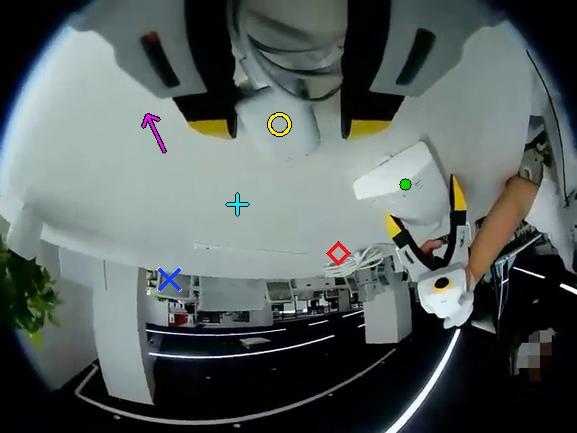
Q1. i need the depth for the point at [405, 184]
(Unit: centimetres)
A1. 14.8cm, roughly.

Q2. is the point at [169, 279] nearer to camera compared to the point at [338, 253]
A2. No.

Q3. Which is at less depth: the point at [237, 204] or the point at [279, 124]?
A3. Pretty sure it's the point at [279, 124].

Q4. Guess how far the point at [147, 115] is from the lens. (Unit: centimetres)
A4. Roughly 9.3cm.

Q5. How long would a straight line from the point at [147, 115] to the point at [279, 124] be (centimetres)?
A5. They're about 10.2cm apart.

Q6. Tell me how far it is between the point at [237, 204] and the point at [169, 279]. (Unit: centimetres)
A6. That's roughly 212.6cm.

